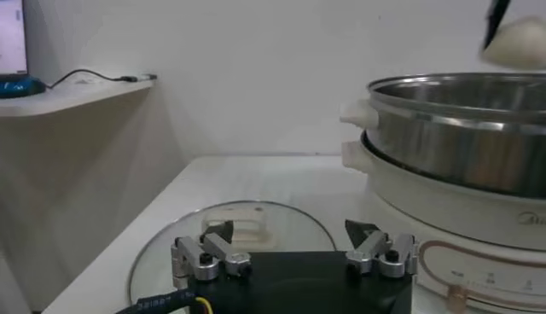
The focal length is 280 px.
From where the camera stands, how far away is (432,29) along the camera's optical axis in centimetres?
60.3

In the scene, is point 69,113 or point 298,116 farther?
point 69,113

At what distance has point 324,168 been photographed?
26.24 inches

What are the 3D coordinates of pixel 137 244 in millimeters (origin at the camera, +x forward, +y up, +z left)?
(436, -133, 216)

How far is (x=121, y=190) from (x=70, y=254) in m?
0.371

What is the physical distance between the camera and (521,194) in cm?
23.6

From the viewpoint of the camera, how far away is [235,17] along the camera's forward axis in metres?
0.647

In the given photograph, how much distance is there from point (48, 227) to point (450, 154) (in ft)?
3.880

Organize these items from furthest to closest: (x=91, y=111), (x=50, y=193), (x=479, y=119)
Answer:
(x=50, y=193) > (x=91, y=111) > (x=479, y=119)

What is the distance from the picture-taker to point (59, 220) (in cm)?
92.5

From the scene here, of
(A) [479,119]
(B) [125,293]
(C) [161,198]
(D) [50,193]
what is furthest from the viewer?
(D) [50,193]

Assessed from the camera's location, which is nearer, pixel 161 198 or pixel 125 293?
pixel 125 293

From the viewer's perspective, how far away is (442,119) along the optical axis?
0.831 ft

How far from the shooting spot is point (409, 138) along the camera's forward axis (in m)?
0.290

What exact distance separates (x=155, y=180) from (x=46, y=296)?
754mm

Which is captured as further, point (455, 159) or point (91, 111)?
point (91, 111)

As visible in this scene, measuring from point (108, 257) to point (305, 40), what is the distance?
1.886 feet

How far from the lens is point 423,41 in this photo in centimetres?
61.3

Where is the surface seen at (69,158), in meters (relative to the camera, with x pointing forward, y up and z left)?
(0.832, 0.004, 0.618)

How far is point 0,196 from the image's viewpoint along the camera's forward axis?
0.912 metres

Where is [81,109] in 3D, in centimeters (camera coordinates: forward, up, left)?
(77.4, 13.9, 54.2)

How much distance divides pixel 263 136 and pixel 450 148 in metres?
0.527

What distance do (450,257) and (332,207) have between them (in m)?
0.232
